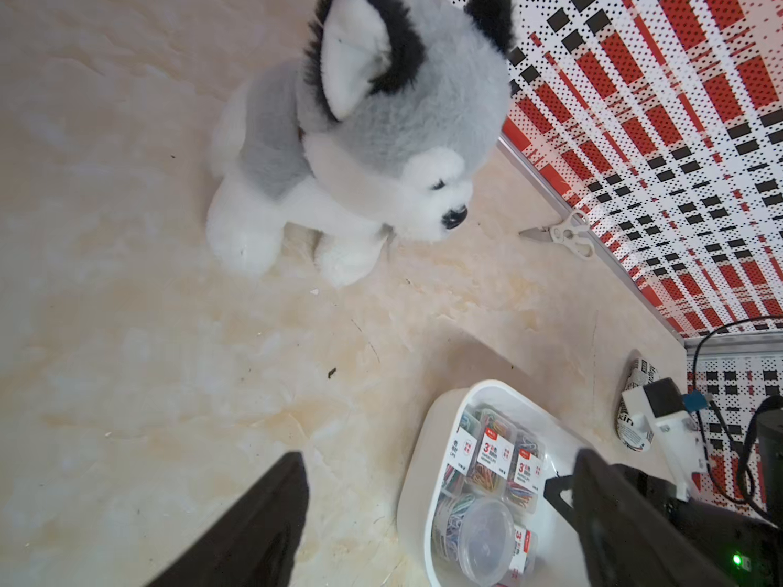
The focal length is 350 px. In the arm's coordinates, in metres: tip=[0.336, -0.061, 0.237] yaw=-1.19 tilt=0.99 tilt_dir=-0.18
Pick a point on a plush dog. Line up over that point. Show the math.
Plush dog: at (365, 137)
Where the gripper would land: (248, 420)
Gap right in the image ~ -0.010 m, after correcting for the viewing angle (in raw pixels, the point is right of the landing spot)
Gap up in the image ~ 0.118 m
Image right, in the arm's axes = (cos(yaw), sin(yaw)) = (cos(-1.19), sin(-1.19)) = (0.372, -0.928)
Image up, in the arm's axes = (-sin(yaw), cos(yaw)) = (0.928, 0.372)
Move = gap right * image right + gap up * image up = -0.010 * (0.372, -0.928) + 0.118 * (0.928, 0.372) = (0.106, 0.053) m
New position = tip + move = (0.336, -0.061) + (0.106, 0.053) = (0.442, -0.008) m
Length of the move = sqrt(0.106**2 + 0.053**2) = 0.119 m
Lined up before moving (within 0.02 m)? 0.119 >= 0.02, so no
